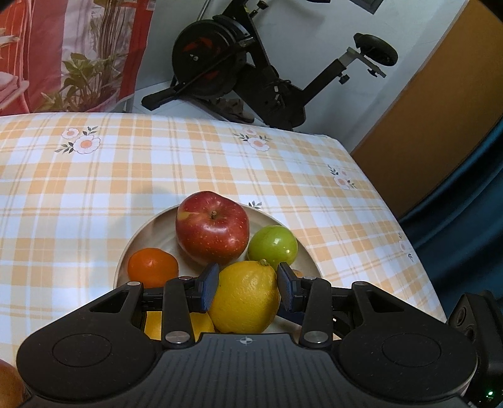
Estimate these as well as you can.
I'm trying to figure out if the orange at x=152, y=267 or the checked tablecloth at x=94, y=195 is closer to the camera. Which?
The orange
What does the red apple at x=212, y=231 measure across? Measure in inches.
2.5 inches
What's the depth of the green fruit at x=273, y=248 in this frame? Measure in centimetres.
21.0 centimetres
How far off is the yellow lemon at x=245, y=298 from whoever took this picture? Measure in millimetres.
136 millimetres
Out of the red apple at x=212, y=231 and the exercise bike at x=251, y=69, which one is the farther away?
The exercise bike
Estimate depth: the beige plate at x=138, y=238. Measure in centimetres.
18.1 centimetres
